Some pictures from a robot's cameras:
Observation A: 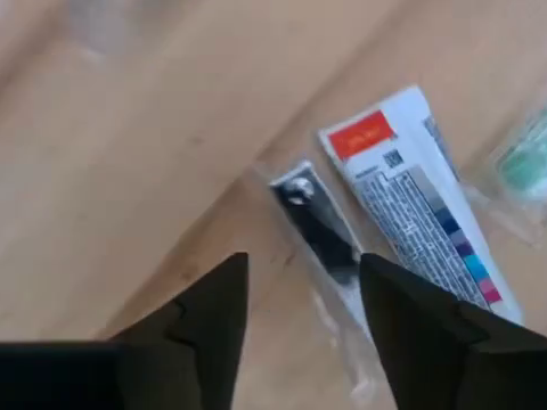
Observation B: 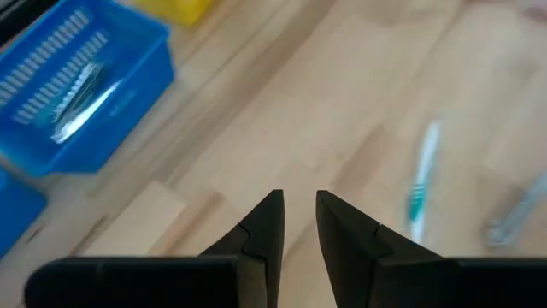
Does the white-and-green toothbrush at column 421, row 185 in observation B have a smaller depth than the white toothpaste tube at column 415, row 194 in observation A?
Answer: no
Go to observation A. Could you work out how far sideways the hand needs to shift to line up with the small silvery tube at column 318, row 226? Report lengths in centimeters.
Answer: right: 0.5 cm
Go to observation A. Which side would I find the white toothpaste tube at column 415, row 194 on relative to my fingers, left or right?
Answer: right
